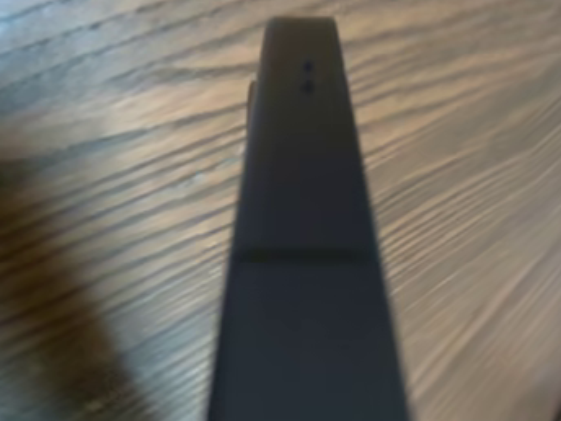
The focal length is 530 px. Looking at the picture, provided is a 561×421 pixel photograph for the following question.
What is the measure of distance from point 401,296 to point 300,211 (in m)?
0.18

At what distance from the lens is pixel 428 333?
0.839 feet

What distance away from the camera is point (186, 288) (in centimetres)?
16.8

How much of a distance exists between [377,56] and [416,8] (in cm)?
2.9

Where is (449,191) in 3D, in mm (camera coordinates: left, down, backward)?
(-79, -9, -246)

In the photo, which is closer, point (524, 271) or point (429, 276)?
point (429, 276)

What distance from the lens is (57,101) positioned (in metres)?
0.14

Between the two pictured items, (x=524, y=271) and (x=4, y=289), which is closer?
(x=4, y=289)

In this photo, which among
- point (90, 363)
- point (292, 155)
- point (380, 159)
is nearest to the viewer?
point (292, 155)

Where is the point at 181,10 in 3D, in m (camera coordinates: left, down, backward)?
(0.027, -0.056, -0.152)

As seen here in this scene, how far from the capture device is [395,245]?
0.748 feet

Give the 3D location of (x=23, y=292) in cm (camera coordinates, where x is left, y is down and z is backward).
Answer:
(6.6, 2.1, -13.8)

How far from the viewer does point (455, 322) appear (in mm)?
270

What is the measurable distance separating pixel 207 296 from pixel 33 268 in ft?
0.18

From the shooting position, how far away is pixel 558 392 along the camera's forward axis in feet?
1.24

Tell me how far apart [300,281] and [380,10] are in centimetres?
16.8

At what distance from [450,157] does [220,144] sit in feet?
0.40

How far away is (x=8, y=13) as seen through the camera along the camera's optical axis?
127 millimetres

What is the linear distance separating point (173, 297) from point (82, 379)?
0.114 ft

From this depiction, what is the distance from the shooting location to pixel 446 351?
0.27 metres

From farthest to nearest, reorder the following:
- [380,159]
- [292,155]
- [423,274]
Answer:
[423,274]
[380,159]
[292,155]

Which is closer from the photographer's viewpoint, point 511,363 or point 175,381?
point 175,381

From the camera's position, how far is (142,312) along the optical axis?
0.16 m
